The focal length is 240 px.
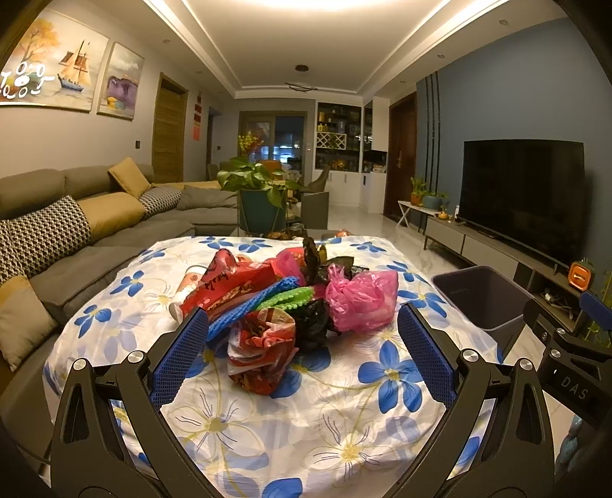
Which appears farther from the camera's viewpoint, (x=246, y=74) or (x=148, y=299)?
(x=246, y=74)

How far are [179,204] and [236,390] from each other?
2160mm

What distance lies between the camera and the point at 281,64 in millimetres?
2986

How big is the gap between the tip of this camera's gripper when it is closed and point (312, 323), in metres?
0.143

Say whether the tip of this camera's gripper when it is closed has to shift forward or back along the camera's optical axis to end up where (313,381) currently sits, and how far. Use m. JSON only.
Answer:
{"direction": "forward", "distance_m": 0.101}

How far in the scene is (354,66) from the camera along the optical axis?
289.0 centimetres

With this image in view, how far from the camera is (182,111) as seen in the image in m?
2.792

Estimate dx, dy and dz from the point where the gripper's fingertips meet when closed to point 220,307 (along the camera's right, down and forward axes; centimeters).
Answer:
(-9.7, 3.8, 12.3)

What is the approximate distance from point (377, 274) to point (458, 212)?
2.306 metres

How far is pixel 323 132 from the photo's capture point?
15.130 feet

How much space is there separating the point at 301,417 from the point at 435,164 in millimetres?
3226

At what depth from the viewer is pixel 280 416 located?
7.48 inches

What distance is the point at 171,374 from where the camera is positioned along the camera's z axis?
0.215 ft

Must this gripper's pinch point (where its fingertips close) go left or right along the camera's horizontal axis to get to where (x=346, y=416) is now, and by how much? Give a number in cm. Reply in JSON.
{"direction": "right", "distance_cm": 4.4}

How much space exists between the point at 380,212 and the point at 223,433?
4.643m

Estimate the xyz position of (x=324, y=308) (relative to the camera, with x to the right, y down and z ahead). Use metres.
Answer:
(0.025, 0.074, 0.268)

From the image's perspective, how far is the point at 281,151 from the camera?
15.780ft

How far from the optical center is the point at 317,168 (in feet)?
15.888

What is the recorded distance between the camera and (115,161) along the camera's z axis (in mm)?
1580

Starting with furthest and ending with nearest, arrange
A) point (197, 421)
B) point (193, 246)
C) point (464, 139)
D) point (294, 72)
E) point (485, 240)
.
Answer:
1. point (294, 72)
2. point (464, 139)
3. point (485, 240)
4. point (193, 246)
5. point (197, 421)

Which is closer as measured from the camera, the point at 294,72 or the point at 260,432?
the point at 260,432

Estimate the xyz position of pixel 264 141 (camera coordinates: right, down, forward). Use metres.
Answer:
(-0.867, -2.283, 4.723)

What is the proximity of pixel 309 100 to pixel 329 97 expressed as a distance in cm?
45.3

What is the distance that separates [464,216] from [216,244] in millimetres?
2289

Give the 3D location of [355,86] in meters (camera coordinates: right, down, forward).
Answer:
(1.013, -3.134, 3.771)

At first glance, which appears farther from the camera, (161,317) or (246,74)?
(246,74)

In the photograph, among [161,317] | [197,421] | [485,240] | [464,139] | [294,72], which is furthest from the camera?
[294,72]
